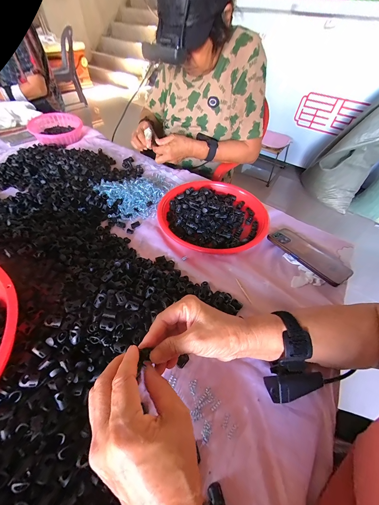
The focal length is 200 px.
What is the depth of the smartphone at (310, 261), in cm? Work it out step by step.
Edge pixels: (277, 230), (346, 281)
True span across the view ≈ 18.2 cm
Span in the image = sqrt((346 - 277)^2 + (281 - 230)^2) = 86 px
Distance = focal length * true span / span in the image = 200 * 18.2 / 86 = 42.3 cm
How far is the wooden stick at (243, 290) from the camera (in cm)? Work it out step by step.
Edge pixels: (235, 278), (251, 304)
True span across the view ≈ 5.6 cm
Span in the image = sqrt((251 - 235)^2 + (304 - 278)^2) = 31 px
Distance = focal length * true span / span in the image = 200 * 5.6 / 31 = 36.1 cm
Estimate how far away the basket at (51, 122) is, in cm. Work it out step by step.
Edge pixels: (26, 128), (83, 128)
True span across the view ≈ 21.0 cm
Span in the image = 83 - 26 = 57 px
Distance = focal length * true span / span in the image = 200 * 21.0 / 57 = 73.7 cm
